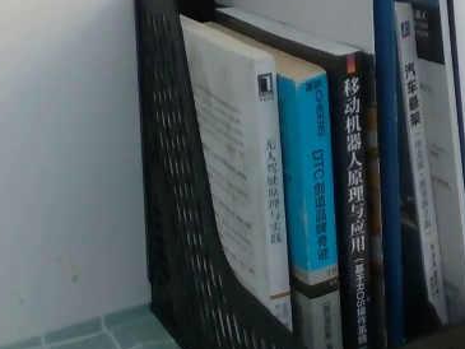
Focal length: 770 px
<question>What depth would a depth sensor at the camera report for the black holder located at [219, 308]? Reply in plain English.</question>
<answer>Looking through the camera, the black holder located at [219, 308] is about 0.520 m away.</answer>
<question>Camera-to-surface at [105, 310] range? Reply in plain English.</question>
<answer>The distance between the camera and the surface at [105, 310] comes out to 0.650 m.</answer>
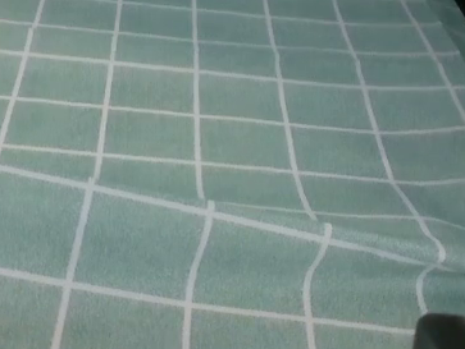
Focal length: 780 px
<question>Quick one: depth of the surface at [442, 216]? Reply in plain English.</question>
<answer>The depth of the surface at [442, 216] is 0.374 m.</answer>
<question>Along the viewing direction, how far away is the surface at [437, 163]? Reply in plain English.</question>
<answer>By my estimate, the surface at [437, 163] is 0.409 m from the camera.</answer>
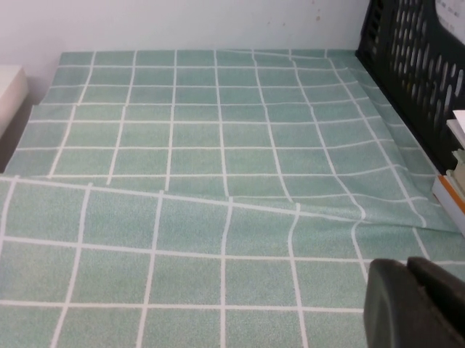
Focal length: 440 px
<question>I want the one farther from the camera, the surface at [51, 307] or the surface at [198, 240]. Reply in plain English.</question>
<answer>Between the surface at [51, 307] and the surface at [198, 240], the object deeper in the scene is the surface at [198, 240].</answer>
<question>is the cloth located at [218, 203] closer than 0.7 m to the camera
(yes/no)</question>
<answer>Yes</answer>
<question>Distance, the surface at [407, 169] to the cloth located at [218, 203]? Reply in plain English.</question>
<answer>Measured point to point, the surface at [407, 169] and the cloth located at [218, 203] are 0.183 m apart.</answer>
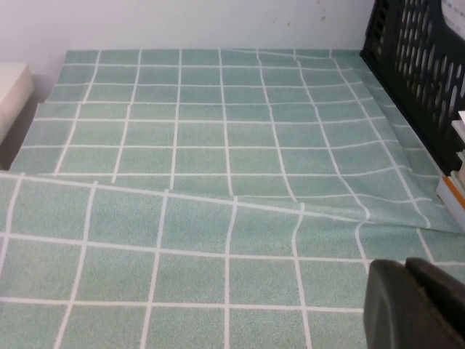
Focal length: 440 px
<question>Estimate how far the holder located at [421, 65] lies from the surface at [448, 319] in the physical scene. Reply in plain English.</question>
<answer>In the real scene, the surface at [448, 319] and the holder located at [421, 65] are separated by 0.414 m, point to point.</answer>
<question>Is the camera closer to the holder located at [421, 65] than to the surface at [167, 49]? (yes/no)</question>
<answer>Yes</answer>
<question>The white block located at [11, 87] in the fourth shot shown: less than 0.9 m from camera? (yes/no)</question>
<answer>Yes</answer>
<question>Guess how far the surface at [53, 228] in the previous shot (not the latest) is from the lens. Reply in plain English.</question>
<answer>The distance from the camera to the surface at [53, 228] in the previous shot (not the latest) is 0.293 m.</answer>
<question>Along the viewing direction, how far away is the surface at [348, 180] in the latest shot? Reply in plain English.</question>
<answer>From where the picture was taken, the surface at [348, 180] in the latest shot is about 0.383 m away.</answer>
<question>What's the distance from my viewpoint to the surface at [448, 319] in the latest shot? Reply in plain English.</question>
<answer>The surface at [448, 319] in the latest shot appears at a camera distance of 0.086 m.</answer>
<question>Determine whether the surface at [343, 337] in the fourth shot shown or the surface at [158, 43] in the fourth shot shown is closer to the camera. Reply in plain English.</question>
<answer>Between the surface at [158, 43] in the fourth shot shown and the surface at [343, 337] in the fourth shot shown, the nearer to the camera turns out to be the surface at [343, 337] in the fourth shot shown.</answer>
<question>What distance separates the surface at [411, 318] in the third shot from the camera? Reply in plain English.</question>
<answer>Seen from the camera, the surface at [411, 318] in the third shot lies at a depth of 0.084 m.</answer>
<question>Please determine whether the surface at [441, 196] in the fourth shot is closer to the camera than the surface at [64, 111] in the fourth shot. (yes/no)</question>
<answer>Yes</answer>
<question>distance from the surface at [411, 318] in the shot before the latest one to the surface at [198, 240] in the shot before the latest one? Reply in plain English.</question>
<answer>The segment joining the surface at [411, 318] in the shot before the latest one and the surface at [198, 240] in the shot before the latest one has a length of 0.235 m.</answer>
